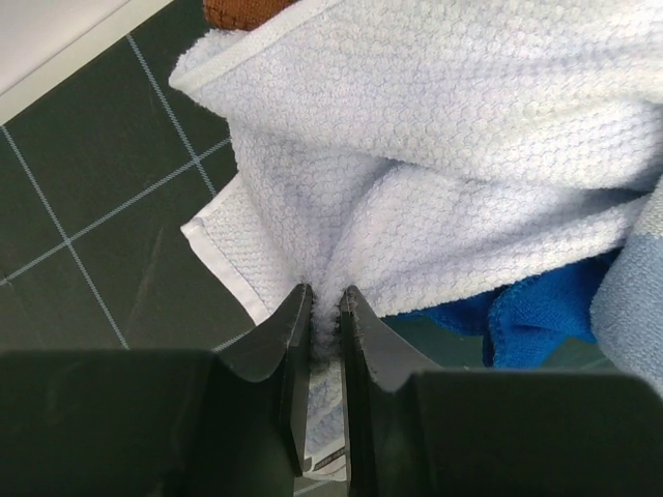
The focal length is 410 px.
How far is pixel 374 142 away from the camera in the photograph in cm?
13.5

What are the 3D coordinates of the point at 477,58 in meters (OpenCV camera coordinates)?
(0.046, -0.061, 0.130)

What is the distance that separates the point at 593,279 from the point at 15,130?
332 millimetres

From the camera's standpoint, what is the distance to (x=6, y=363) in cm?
3.3

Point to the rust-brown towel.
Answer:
[243, 10]

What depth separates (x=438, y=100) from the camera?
0.13 metres

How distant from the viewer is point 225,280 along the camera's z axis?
0.24 metres

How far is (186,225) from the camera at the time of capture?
9.44 inches

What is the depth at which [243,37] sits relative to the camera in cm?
13.3

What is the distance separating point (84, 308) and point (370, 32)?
0.804ft

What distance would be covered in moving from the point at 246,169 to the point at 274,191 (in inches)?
0.60

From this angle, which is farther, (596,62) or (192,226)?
(192,226)

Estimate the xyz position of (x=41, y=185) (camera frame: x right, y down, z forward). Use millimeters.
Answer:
(-187, -40, 257)

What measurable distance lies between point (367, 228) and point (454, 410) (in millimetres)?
112

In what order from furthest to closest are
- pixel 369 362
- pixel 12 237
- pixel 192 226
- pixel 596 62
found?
pixel 12 237 > pixel 192 226 > pixel 596 62 > pixel 369 362

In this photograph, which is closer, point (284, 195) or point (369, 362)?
point (369, 362)

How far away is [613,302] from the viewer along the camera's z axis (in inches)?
5.63

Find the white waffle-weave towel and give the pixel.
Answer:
(466, 124)

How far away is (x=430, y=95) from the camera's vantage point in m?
0.13
